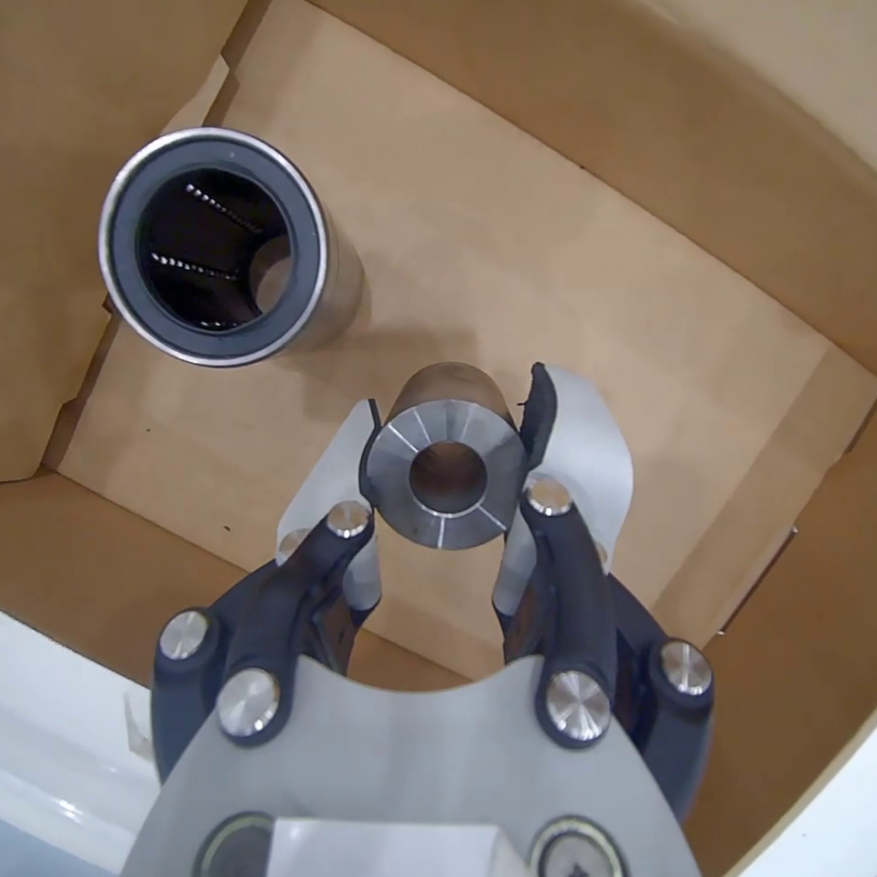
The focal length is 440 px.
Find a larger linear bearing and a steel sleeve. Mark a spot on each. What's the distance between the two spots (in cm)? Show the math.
Larger linear bearing: pixel (213, 250), depth ~ 12.9 cm
Steel sleeve: pixel (447, 475), depth ~ 10.8 cm
Difference in the image plane ~ 9.4 cm
Depth difference = 12.9 - 10.8 = 2.1 cm
Distance = sqrt(difference in the image plane**2 + depth difference**2) = sqrt(9.4**2 + 2.1**2) = 9.6 cm
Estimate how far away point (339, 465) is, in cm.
10.3
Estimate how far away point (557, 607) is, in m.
0.070
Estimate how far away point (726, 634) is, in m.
0.186
